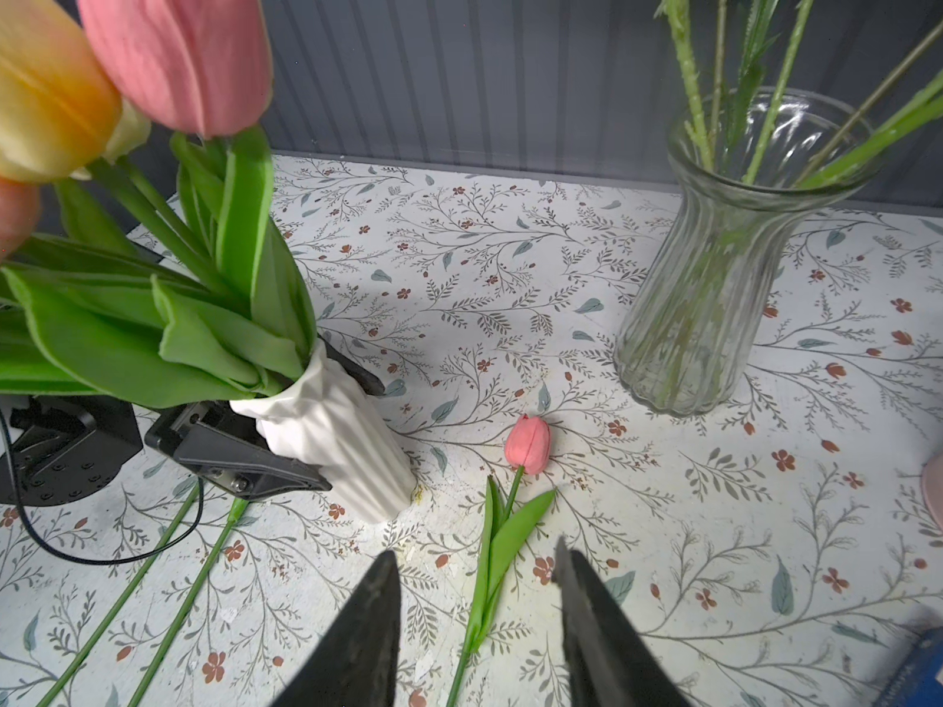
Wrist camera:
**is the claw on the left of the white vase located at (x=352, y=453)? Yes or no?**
no

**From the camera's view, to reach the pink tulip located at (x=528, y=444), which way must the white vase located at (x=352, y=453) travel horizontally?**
right

